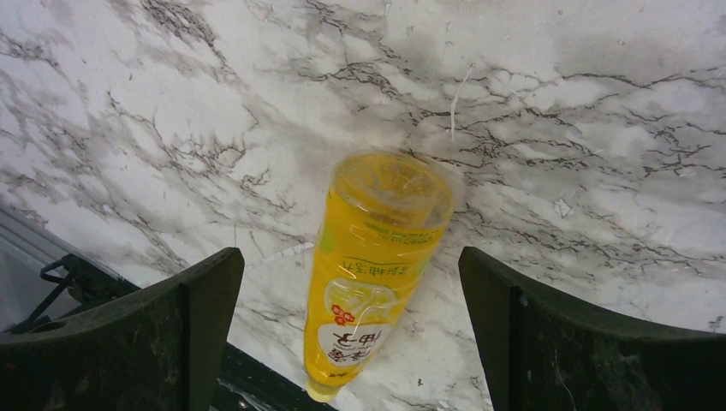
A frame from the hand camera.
**Planning a pinch grasp on the yellow bottle at pixel column 389, row 207: how wide is it? Measure in inches.**
2.3 inches.

**In this picture, how far from the camera is the yellow bottle at pixel column 389, row 207? Measure in inches.**
7.0 inches.

